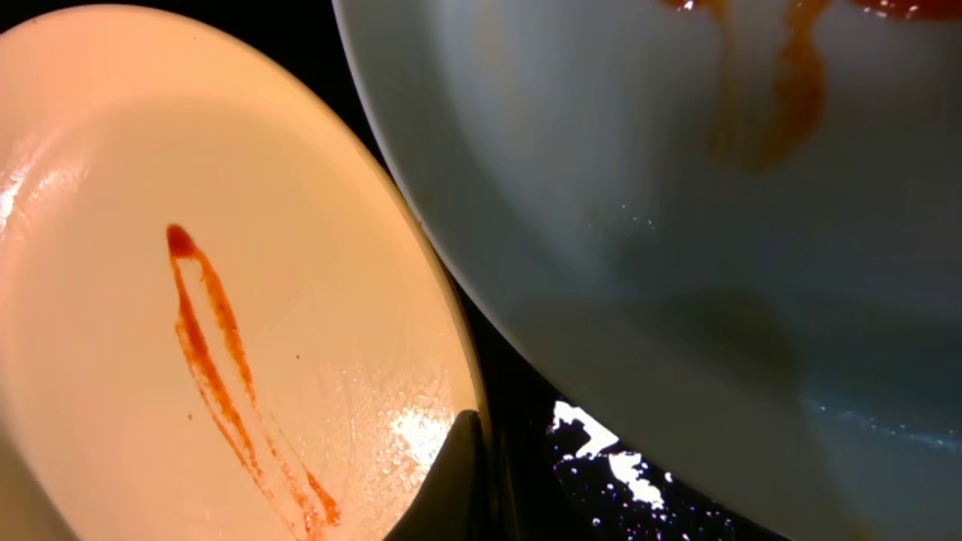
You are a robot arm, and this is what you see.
Is the left half of the image free of the part of the smeared whitish plate at (678,226)? Format: JSON
=> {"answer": "yes"}
Which side, right or left, should the arm veer to deliberately nudge the pale yellow plate at (179,301)? Format: JSON
=> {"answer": "left"}
